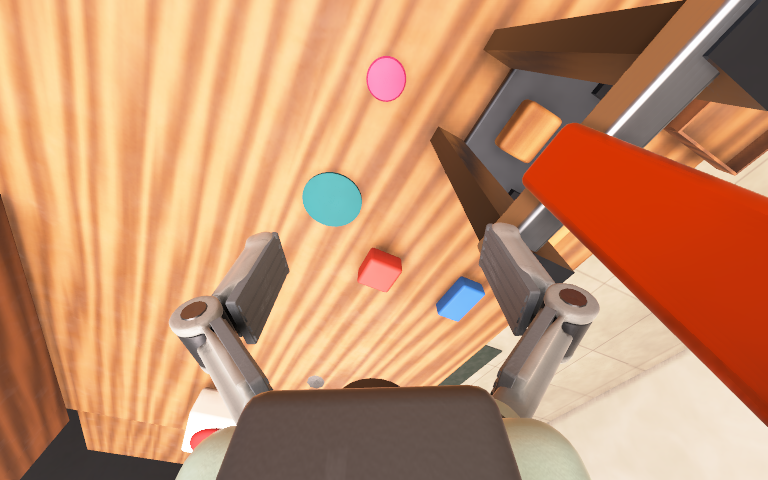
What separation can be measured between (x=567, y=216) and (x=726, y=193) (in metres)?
0.041

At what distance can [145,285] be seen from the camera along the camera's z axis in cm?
52.9

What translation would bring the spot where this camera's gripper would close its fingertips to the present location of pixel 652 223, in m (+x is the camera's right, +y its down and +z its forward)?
(0.076, -0.008, -0.059)

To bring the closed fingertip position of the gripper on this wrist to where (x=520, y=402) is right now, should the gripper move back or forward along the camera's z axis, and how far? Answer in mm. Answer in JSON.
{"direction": "back", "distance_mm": 66}

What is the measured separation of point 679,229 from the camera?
2.81 inches

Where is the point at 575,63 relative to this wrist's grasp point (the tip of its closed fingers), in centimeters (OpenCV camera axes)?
(12.2, -11.6, 4.0)

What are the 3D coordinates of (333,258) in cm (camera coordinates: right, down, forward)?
(-8.9, 3.3, 49.2)

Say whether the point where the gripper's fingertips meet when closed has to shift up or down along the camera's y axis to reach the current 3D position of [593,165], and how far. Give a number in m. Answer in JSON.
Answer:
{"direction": "up", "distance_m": 0.031}

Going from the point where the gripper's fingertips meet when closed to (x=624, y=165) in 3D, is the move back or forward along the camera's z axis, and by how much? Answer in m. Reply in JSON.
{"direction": "back", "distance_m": 0.045}

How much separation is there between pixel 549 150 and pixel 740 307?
8.9cm

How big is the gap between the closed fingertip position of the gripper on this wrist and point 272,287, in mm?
53

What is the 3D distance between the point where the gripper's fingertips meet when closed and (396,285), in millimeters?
402

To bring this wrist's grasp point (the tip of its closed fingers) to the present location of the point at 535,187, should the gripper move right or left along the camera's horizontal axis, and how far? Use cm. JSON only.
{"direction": "right", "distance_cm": 7.0}

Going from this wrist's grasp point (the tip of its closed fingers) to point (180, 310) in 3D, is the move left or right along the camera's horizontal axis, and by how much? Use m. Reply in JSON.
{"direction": "left", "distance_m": 0.066}

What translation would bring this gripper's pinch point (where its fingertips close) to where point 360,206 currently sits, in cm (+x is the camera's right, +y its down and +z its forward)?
(-3.5, -5.5, 29.0)

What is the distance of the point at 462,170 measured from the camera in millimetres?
238

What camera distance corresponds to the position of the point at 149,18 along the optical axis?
0.302m

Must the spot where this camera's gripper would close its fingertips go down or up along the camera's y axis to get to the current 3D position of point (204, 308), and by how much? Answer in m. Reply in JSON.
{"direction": "down", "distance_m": 0.019}

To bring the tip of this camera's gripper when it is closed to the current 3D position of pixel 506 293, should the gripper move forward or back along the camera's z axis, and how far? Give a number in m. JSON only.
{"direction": "back", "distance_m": 0.026}

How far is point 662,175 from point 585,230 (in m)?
0.024
